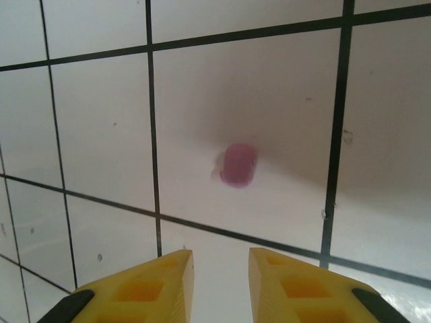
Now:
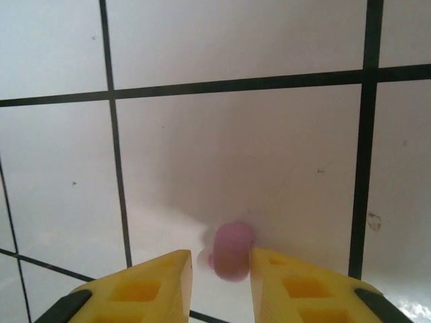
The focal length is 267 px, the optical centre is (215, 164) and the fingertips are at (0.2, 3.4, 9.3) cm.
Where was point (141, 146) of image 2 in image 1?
[171, 89]
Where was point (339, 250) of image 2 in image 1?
[320, 165]
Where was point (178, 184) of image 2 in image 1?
[199, 117]
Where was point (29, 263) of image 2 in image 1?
[73, 196]
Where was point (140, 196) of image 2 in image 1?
[168, 129]
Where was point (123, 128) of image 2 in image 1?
[158, 75]
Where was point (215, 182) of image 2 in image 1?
[227, 112]
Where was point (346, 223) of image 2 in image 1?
[327, 140]
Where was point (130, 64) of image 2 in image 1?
[165, 22]
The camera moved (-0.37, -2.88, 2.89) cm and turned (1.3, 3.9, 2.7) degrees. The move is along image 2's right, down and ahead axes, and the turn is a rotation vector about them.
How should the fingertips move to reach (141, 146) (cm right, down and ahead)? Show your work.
In image 1: (171, 89)
Lens distortion: small
Corrected for the turn = (171, 89) rotated by (-1.3, -3.9, -2.7) degrees = (149, 97)
Parallax in y = 97 − 146 = -49 px
Pixels from centre = 97 − 164 = -67 px
Depth = (focal length × move down − pixels from centre × move ahead) / parallax = (267 × (-2.88) − (-67) × 2.89) / (-49) = (-768.96 − (-193.63)) / (-49) = -575.33 / (-49) = 11.7 cm
Right of the camera = (x − centre x) × depth / focal length = (141 − 215) × 11.7 / 267 = -3.2 cm
Down from the camera = (y − centre y) × depth / focal length = (146 − 164) × 11.7 / 267 = -0.8 cm
From the fingertips = (right, down, depth) − fingertips = (-3.2, -0.8, 11.7) − (0.2, 3.4, 9.3) = (-3.4, -4.2, 2.4) cm
Between the fingers? no
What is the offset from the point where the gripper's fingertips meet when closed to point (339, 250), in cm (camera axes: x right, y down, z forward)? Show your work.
In image 1: (320, 165)
Lens distortion: small
Corrected for the turn = (320, 165) rotated by (-1.3, -3.9, -2.7) degrees = (300, 167)
Parallax in y = 167 − 250 = -83 px
Pixels from centre = 167 − 164 = 3 px
Depth = (focal length × move down − pixels from centre × move ahead) / parallax = (267 × (-2.88) − 3 × 2.89) / (-83) = (-768.96 − 8.67) / (-83) = -777.63 / (-83) = 9.4 cm
Right of the camera = (x − centre x) × depth / focal length = (339 − 215) × 9.4 / 267 = 4.4 cm
Down from the camera = (y − centre y) × depth / focal length = (250 − 164) × 9.4 / 267 = 3.0 cm
From the fingertips = (right, down, depth) − fingertips = (4.4, 3.0, 9.4) − (0.2, 3.4, 9.3) = (4.2, -0.4, 0.1) cm
Between the fingers? maybe
